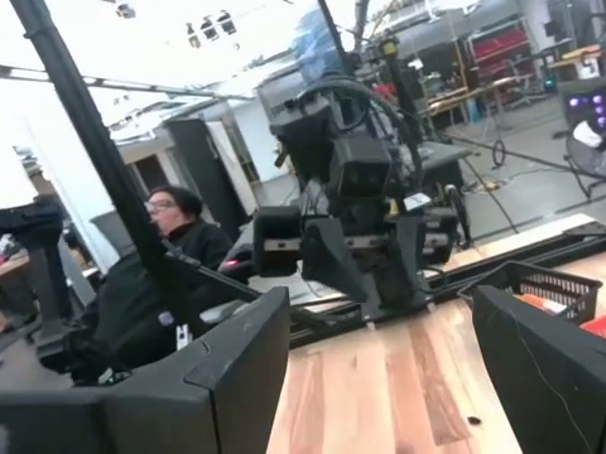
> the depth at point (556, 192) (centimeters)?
Approximately 317.6 centimeters.
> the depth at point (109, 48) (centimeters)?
Approximately 391.0 centimeters.
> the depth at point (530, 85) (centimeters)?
Approximately 418.1 centimeters.
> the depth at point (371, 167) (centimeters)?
Approximately 34.9 centimeters.
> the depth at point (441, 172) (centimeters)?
Approximately 111.0 centimeters.
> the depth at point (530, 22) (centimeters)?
Approximately 401.5 centimeters.
